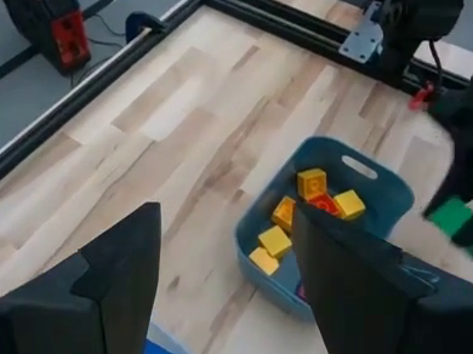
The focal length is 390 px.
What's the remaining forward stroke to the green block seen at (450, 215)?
The green block seen at (450, 215) is 19.4 cm ahead.
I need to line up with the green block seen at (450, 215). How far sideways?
That's 20.6 cm to the right.
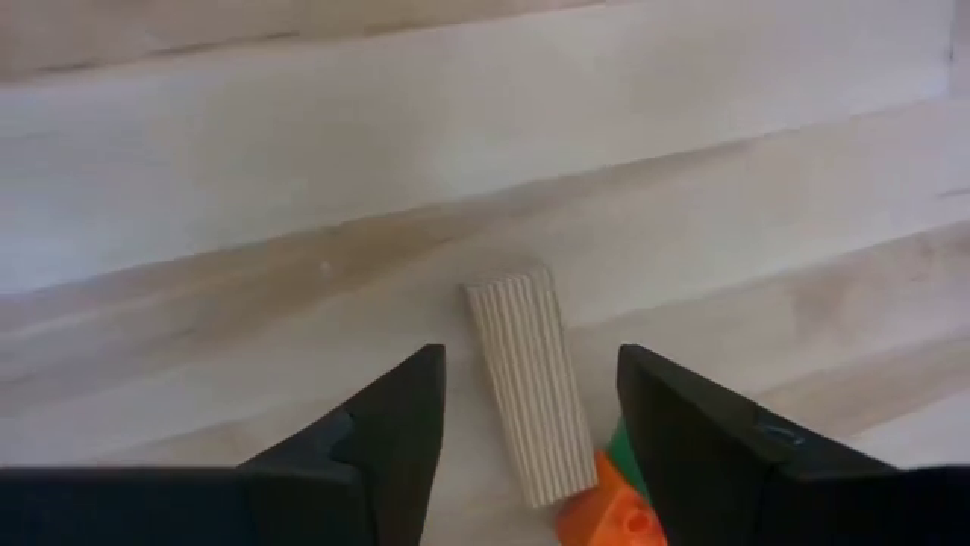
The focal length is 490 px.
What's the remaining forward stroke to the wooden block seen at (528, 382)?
The wooden block seen at (528, 382) is 2.6 cm ahead.
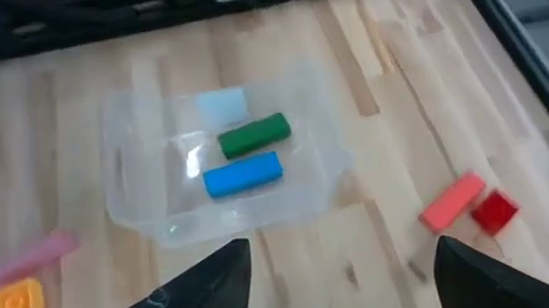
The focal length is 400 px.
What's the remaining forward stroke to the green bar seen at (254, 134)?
The green bar seen at (254, 134) is 31.3 cm ahead.
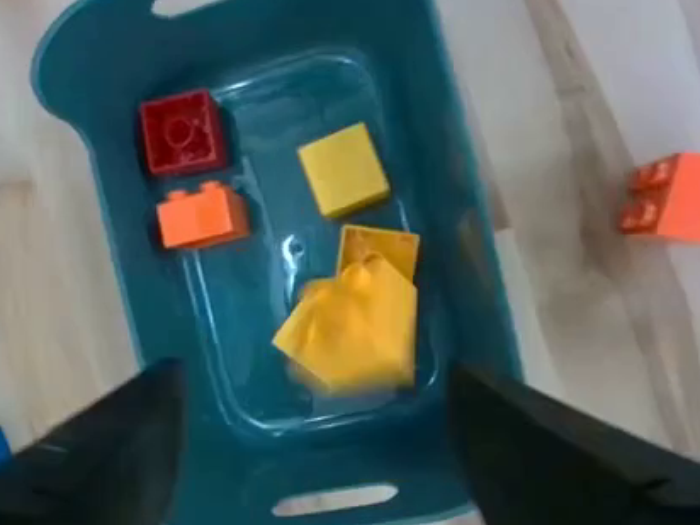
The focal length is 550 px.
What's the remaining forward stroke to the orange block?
The orange block is 10.8 cm ahead.
